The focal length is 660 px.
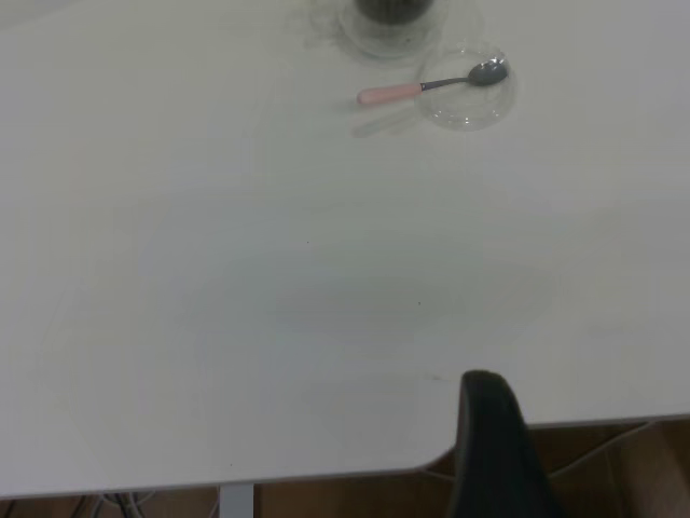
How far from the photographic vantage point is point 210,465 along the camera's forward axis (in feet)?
1.502

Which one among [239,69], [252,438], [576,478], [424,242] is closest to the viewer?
[252,438]

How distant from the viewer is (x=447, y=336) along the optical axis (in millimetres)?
490

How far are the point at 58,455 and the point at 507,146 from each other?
1.371 ft

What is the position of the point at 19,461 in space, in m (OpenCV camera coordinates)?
(-0.231, 0.136, 0.464)

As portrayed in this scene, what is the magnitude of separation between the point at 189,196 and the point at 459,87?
9.93 inches

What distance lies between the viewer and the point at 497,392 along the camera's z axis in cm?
11.3

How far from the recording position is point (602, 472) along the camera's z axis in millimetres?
1111

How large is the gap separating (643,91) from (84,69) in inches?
19.55

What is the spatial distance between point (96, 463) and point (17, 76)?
367mm

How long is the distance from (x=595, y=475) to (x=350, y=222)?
0.802 meters

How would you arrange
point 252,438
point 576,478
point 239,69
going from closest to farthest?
point 252,438, point 239,69, point 576,478

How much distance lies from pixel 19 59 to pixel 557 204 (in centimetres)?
50.1

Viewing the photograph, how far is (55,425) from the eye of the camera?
18.65 inches

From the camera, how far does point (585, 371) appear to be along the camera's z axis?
475mm

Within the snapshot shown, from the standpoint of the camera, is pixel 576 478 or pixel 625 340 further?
pixel 576 478

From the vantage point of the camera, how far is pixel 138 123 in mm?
582

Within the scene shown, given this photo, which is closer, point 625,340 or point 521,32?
point 625,340

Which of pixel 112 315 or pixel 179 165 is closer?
pixel 112 315

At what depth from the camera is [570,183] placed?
0.539m

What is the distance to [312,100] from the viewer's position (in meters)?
0.586

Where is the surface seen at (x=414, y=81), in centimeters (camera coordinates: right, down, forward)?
(5.5, -16.5, 58.9)

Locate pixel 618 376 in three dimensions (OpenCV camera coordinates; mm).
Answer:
(189, 78, 473)
